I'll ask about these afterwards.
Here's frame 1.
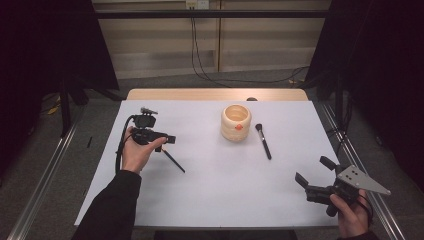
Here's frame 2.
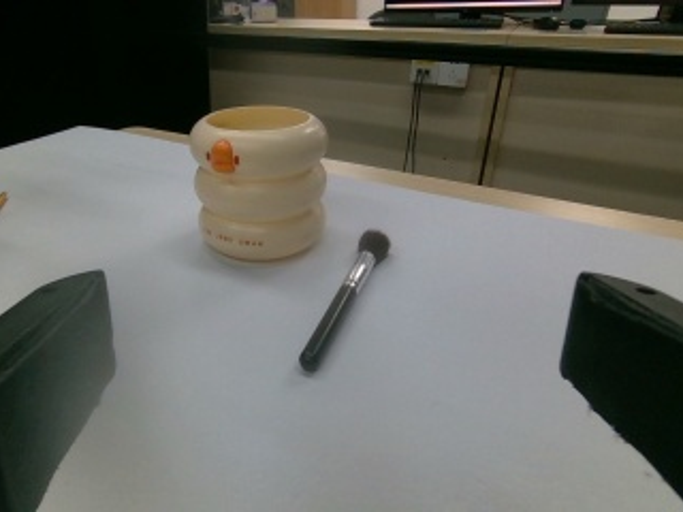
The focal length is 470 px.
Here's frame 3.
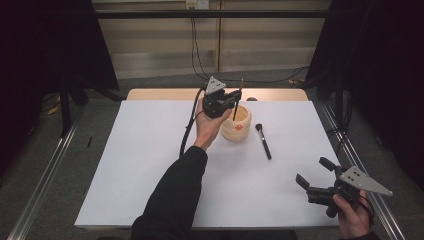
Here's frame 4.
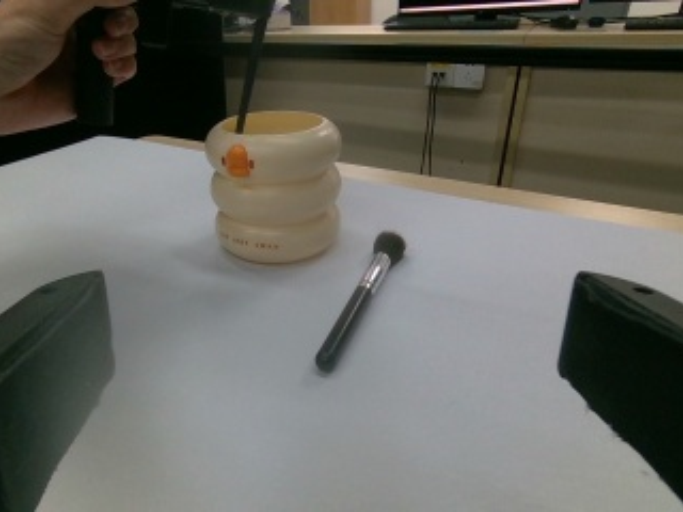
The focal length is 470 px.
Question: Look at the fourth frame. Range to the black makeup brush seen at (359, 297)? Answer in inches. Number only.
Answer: 11.8

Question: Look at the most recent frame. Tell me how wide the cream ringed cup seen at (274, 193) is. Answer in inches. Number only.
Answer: 3.8

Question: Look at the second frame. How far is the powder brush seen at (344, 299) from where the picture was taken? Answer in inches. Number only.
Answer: 11.7

